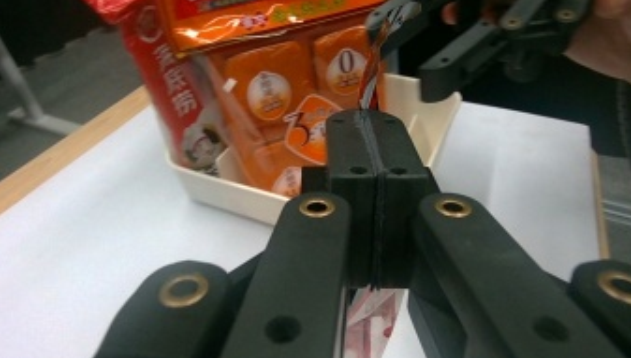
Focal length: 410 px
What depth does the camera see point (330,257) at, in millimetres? Estimated at 65 mm.
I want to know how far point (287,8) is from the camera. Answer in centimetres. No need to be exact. Somewhere near 29 cm.
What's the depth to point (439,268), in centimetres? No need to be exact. About 7 cm.
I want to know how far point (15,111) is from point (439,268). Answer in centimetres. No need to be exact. Close to 212 cm.
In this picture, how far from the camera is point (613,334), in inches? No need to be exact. Close to 2 in.
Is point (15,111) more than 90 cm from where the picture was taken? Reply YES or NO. YES
